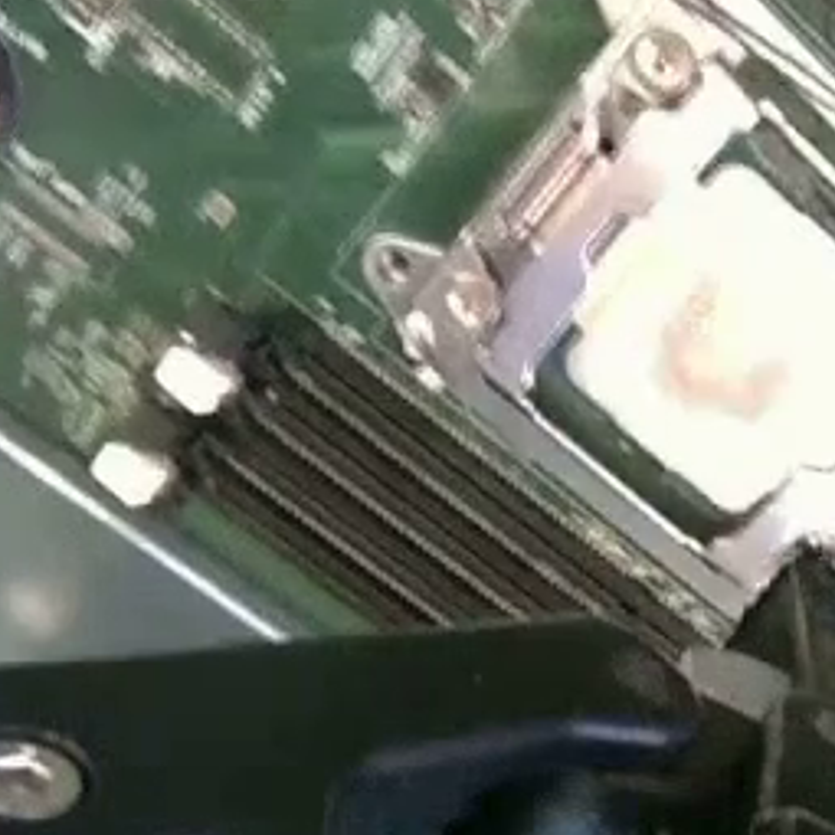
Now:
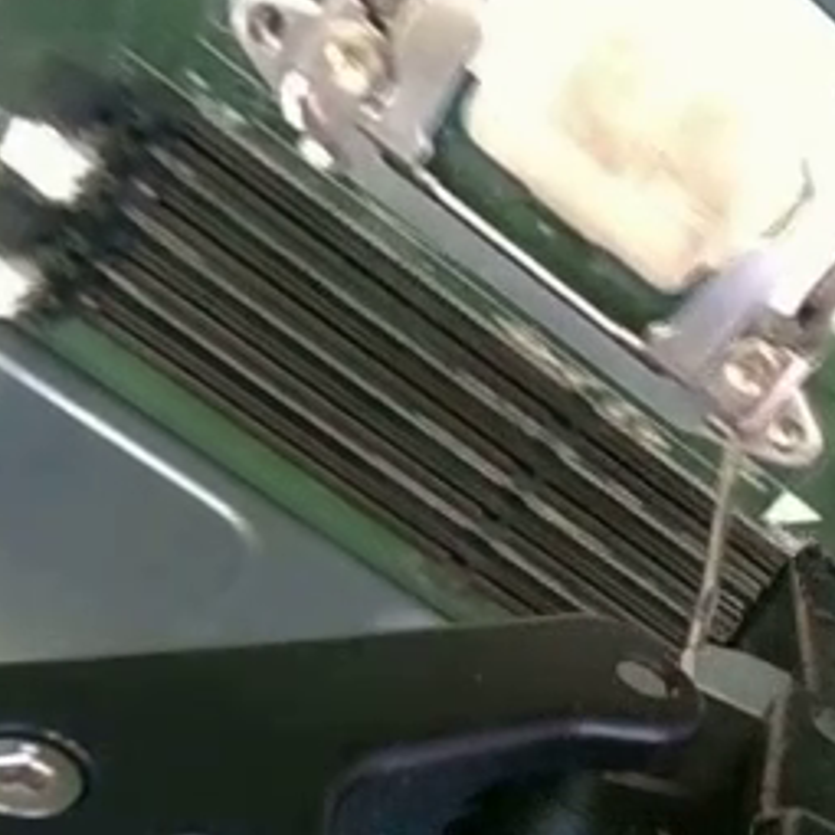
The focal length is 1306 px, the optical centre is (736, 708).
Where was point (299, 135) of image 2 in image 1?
[415, 362]
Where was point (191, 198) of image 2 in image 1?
[312, 404]
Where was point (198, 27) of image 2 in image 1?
[331, 264]
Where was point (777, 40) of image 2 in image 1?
out of view
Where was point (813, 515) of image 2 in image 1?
out of view
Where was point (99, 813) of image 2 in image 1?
on the gripper
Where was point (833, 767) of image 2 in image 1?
on the gripper
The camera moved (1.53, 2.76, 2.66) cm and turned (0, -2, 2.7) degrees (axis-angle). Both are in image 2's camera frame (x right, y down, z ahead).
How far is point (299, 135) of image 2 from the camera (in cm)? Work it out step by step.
Match in image 1: (415, 362)
Lens distortion: small
Without the rotation = (415, 362) rotated by (0, 2, -2.7) degrees = (447, 379)
Shift in y = 379 − 135 = 244 px
Pixels from centre = 379 − 708 = -329 px
Depth = (focal length × move down − pixels from centre × move ahead) / shift = (1306 × 2.76 − (-329) × 2.66) / 244 = (3604.56 − (-875.14)) / 244 = 4479.7 / 244 = 18.4 cm
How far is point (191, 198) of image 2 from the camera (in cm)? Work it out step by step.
Match in image 1: (312, 404)
Lens distortion: small
Without the rotation = (312, 404) rotated by (0, 2, -2.7) degrees = (348, 426)
Shift in y = 426 − 198 = 228 px
Pixels from centre = 426 − 708 = -282 px
Depth = (focal length × move down − pixels from centre × move ahead) / shift = (1306 × 2.76 − (-282) × 2.66) / 228 = (3604.56 − (-750.12)) / 228 = 4354.68 / 228 = 19.1 cm
